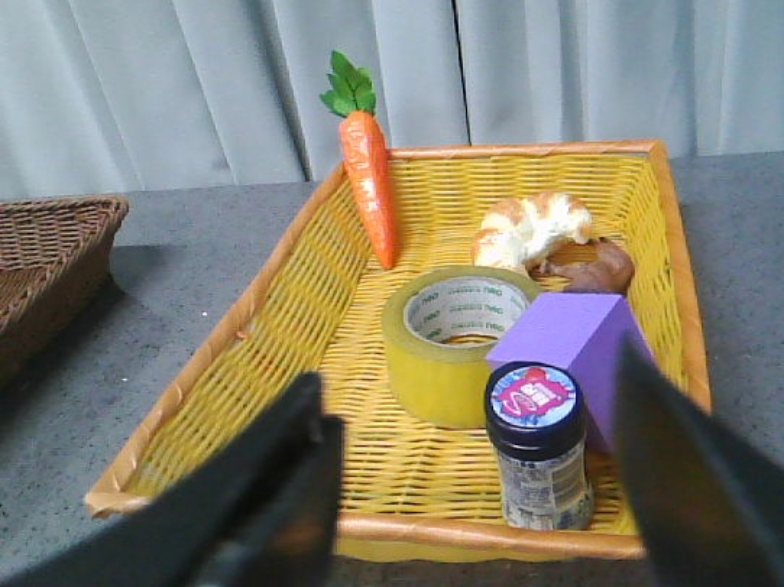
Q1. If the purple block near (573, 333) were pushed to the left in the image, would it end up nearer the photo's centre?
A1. Yes.

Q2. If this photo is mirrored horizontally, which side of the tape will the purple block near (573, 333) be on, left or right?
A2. Left.

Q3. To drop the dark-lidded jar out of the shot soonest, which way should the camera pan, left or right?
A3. Left.

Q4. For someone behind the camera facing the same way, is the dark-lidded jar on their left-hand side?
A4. No.

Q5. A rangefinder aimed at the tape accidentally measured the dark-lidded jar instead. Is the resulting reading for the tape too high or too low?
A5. Too low.

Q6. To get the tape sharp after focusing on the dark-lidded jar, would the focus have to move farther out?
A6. Yes.

